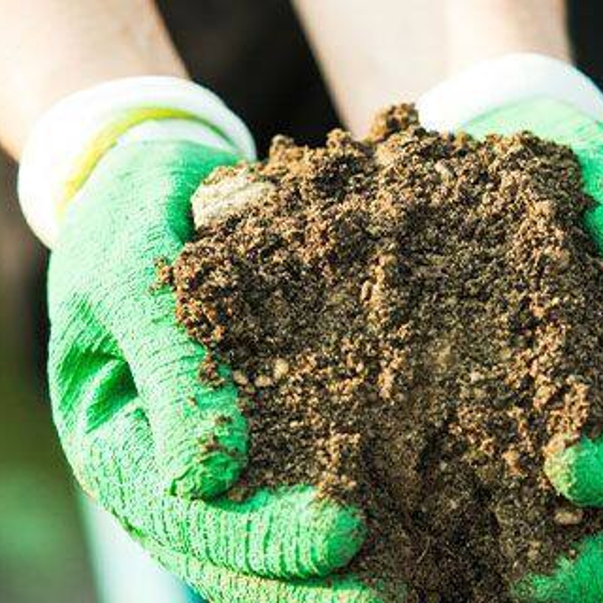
- the white glove cuff at (112, 127) distance from viewpoint: 676 millimeters
